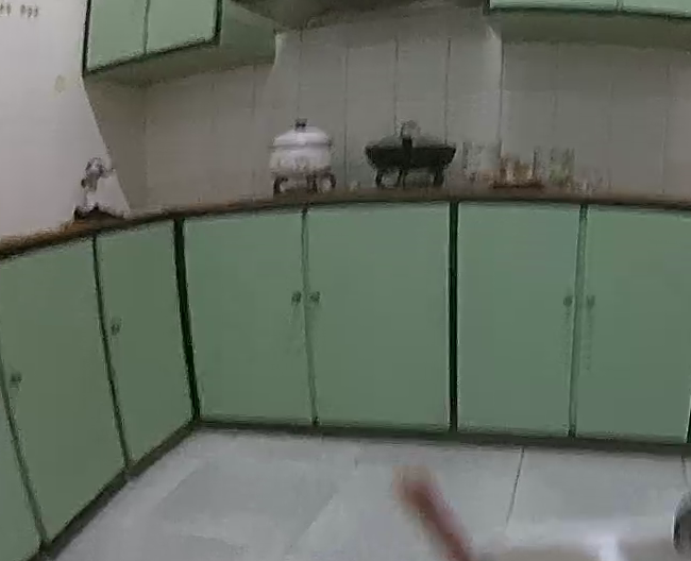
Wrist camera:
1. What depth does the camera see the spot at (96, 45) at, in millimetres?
about 2350 mm
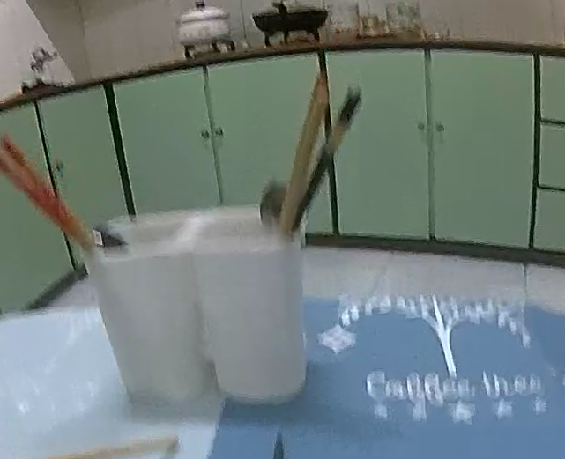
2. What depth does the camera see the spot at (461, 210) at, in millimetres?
about 1868 mm
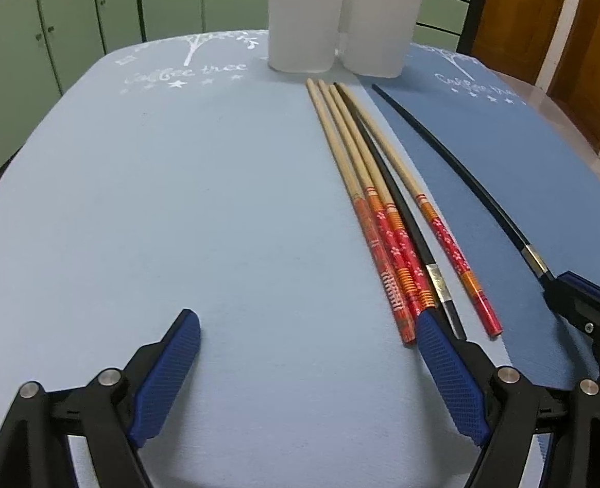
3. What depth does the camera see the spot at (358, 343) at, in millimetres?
about 122 mm
